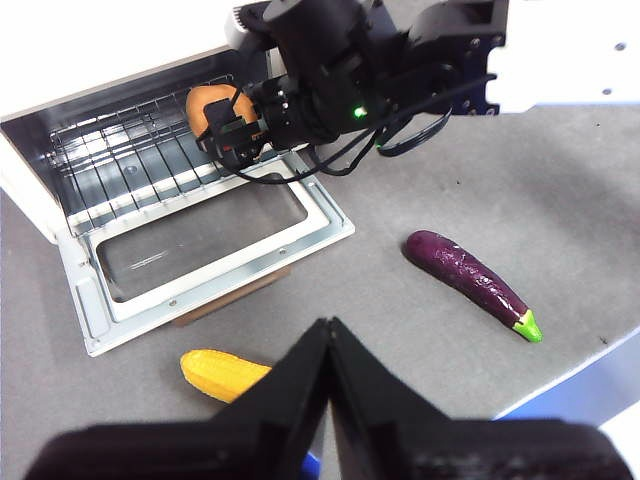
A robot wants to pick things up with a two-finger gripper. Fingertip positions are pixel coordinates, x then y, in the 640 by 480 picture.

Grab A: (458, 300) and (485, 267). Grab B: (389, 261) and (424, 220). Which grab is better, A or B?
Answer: A

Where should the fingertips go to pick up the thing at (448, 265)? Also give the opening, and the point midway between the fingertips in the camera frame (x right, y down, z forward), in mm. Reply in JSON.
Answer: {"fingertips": [[445, 300], [481, 256]], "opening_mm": 74, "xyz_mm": [153, 42, 512]}

